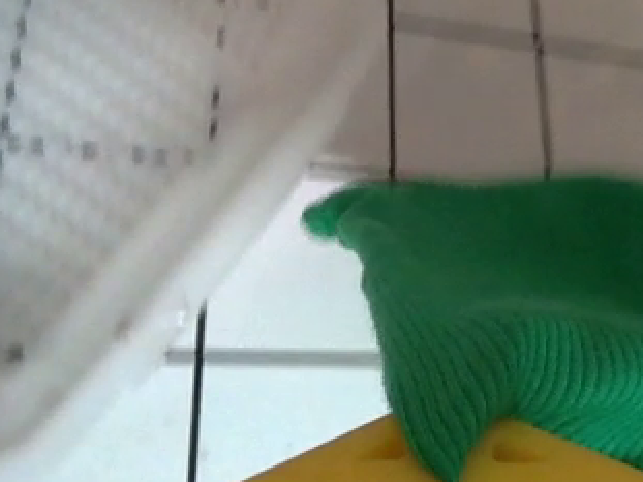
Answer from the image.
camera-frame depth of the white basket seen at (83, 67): 0.430 m
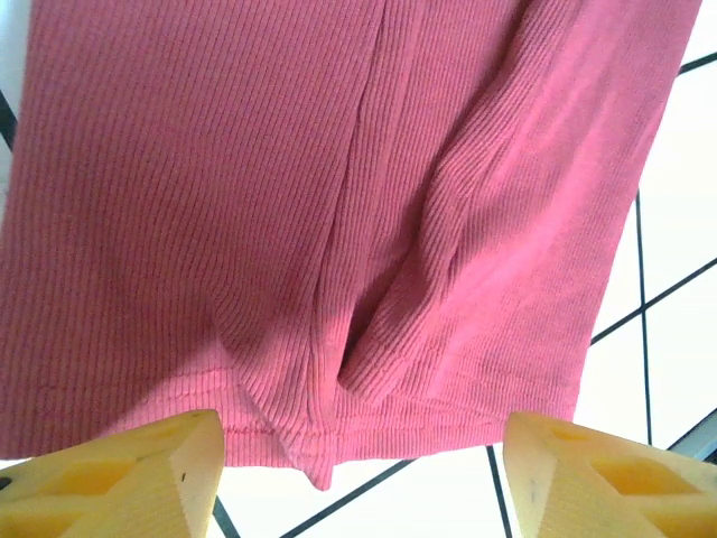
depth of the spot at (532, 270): 0.168 m
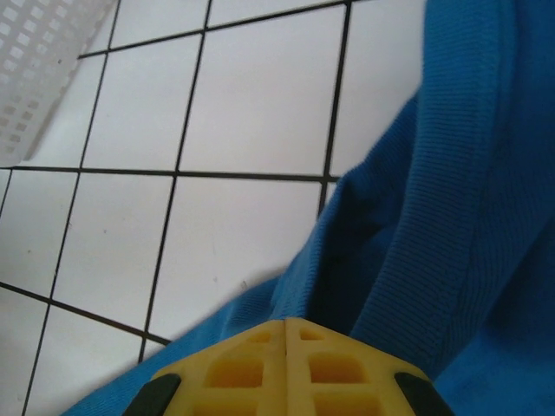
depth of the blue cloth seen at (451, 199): 0.105 m
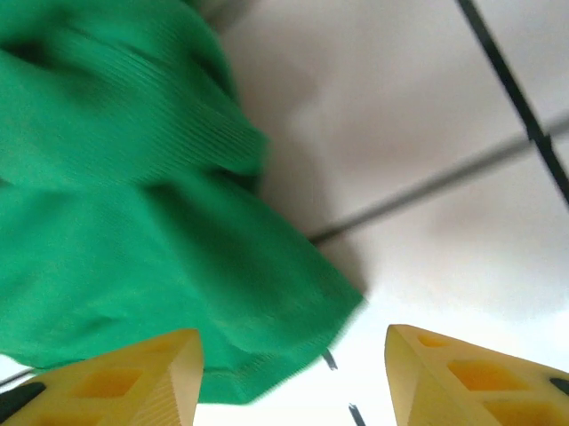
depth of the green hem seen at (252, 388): 0.161 m
